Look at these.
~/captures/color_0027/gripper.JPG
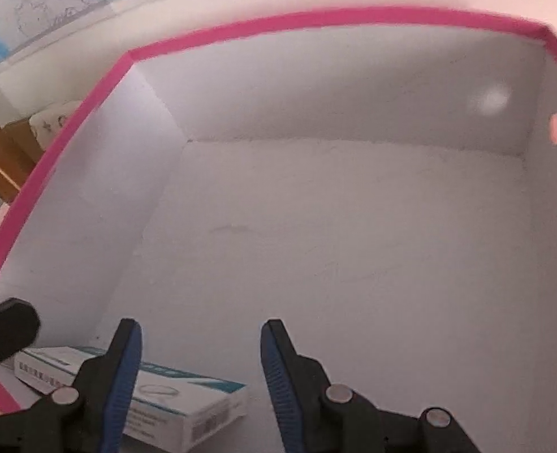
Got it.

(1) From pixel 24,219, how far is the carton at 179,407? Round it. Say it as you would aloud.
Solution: Fourteen centimetres.
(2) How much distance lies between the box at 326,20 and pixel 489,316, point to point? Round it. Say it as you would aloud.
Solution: Eighteen centimetres.
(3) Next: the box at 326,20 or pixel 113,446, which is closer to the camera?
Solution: Pixel 113,446.
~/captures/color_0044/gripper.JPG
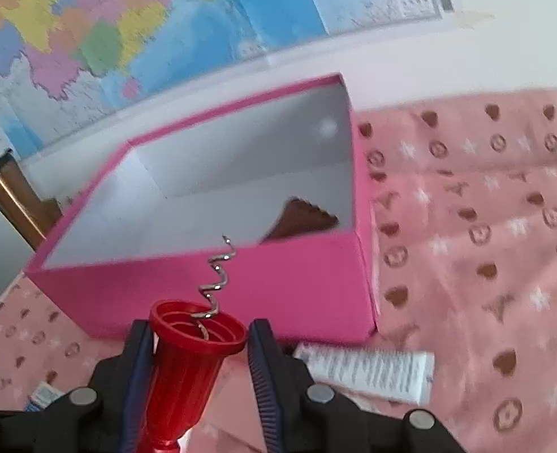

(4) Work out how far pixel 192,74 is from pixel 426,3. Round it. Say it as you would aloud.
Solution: Thirty centimetres.
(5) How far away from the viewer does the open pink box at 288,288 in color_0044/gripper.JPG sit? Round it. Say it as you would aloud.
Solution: Twenty centimetres.
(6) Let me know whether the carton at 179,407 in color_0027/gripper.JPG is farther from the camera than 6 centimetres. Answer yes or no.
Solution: Yes.
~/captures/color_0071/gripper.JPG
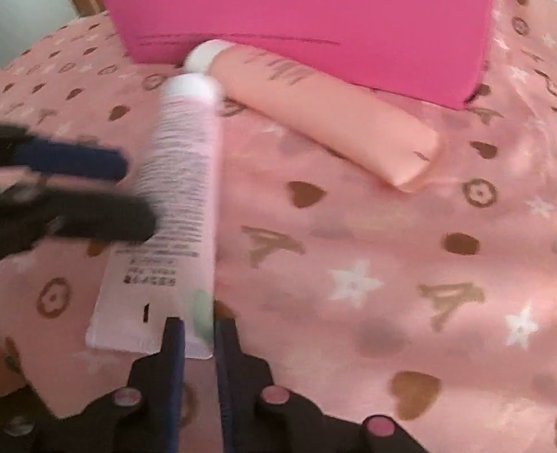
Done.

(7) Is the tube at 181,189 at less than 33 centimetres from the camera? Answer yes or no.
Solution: Yes.
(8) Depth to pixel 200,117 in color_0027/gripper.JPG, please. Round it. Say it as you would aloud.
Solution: Twenty-seven centimetres.
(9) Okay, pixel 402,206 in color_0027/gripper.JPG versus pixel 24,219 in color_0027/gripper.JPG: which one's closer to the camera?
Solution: Pixel 24,219 in color_0027/gripper.JPG.
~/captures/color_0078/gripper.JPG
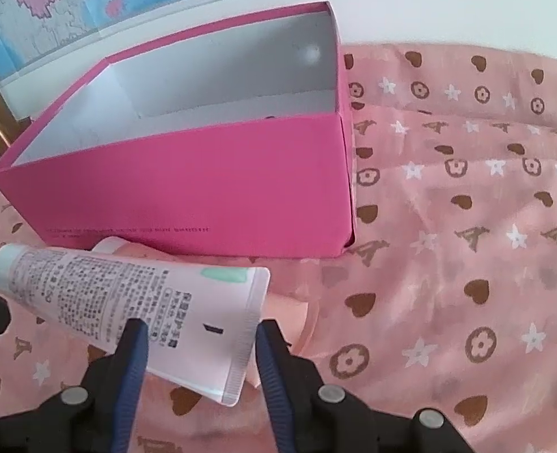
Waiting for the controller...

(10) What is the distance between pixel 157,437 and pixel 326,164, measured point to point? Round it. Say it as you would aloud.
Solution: Seventeen centimetres.
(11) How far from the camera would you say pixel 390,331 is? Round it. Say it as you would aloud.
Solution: Eighteen centimetres.
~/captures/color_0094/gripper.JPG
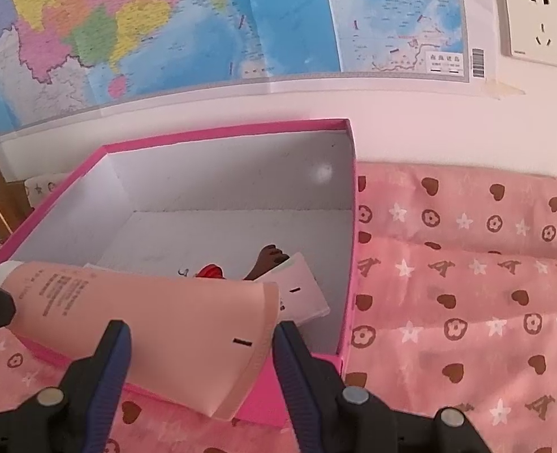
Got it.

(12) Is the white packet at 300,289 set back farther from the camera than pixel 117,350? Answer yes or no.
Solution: Yes.
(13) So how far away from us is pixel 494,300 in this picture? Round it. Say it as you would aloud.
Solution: Twenty-six centimetres.
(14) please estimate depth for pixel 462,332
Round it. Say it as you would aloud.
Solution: Twenty-four centimetres.
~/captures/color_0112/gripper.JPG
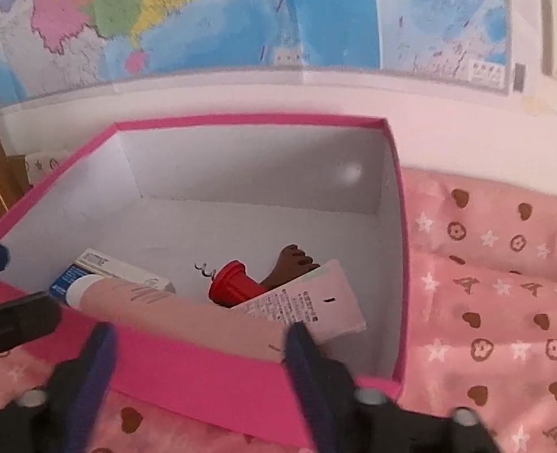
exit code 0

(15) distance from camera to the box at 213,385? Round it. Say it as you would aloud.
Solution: Fifteen centimetres.
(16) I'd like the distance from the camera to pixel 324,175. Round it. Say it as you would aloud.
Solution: Thirty-four centimetres.
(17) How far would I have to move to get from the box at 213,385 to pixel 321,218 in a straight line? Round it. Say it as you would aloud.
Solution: Twenty-three centimetres.
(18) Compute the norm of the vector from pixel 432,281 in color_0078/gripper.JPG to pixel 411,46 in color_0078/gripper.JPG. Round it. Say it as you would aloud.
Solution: Twenty-seven centimetres.
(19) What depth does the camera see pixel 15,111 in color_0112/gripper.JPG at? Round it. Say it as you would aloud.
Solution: Forty-six centimetres.
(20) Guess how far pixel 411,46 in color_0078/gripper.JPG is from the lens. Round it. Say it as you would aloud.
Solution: Thirty-three centimetres.
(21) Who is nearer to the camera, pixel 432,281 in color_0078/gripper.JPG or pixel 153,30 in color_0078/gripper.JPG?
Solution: Pixel 432,281 in color_0078/gripper.JPG.
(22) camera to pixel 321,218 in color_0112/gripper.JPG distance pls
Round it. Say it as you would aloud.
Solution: Thirty-six centimetres.
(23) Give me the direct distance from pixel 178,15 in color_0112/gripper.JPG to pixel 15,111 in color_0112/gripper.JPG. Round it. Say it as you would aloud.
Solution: Thirty-eight centimetres.
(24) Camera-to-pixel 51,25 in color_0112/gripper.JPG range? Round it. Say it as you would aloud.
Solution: Thirty-five centimetres.
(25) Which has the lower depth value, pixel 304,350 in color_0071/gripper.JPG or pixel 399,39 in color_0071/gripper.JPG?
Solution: Pixel 304,350 in color_0071/gripper.JPG.
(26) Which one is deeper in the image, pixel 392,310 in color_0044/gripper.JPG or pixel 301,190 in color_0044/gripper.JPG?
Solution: Pixel 301,190 in color_0044/gripper.JPG.
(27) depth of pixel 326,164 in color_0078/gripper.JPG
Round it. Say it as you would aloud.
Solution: Seventeen centimetres.
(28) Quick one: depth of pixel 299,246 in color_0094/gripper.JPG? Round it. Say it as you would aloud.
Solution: Thirty-four centimetres.
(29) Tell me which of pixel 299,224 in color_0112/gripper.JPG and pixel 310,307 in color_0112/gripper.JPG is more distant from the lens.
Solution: Pixel 299,224 in color_0112/gripper.JPG.
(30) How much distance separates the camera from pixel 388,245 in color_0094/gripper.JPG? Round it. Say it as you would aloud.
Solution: Thirty-three centimetres.
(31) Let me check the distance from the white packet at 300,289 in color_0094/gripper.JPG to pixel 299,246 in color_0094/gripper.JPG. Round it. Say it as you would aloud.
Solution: Eleven centimetres.
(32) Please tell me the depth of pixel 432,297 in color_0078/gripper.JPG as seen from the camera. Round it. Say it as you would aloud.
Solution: Nineteen centimetres.
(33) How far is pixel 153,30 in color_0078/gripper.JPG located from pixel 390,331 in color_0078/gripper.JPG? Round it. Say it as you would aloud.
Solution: Forty-four centimetres.
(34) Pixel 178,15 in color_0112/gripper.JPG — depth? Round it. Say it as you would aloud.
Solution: Thirty-one centimetres.
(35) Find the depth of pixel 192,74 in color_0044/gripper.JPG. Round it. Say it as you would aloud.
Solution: Forty centimetres.
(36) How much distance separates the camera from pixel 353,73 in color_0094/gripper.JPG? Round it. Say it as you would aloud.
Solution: Thirty-two centimetres.
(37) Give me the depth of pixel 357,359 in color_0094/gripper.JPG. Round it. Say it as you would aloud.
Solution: Twenty-four centimetres.
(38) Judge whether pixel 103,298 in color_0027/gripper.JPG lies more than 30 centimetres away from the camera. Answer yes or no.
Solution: No.
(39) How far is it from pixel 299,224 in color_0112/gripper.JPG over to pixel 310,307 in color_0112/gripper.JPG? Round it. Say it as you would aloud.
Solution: Fifteen centimetres.
